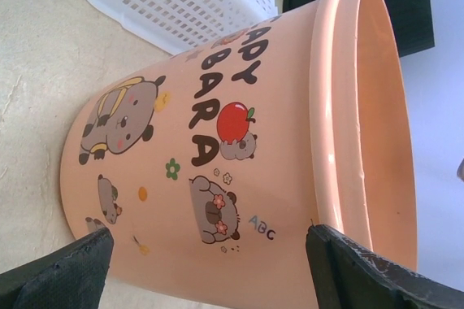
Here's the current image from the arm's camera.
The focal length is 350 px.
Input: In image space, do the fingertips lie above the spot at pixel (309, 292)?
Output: Yes.
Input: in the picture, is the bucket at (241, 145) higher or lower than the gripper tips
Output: The bucket at (241, 145) is higher in the picture.
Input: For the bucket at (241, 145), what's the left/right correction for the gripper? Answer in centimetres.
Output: It's 1.2 centimetres right.
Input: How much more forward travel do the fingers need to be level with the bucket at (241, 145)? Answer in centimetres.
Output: 4.1 centimetres from the fingertips.
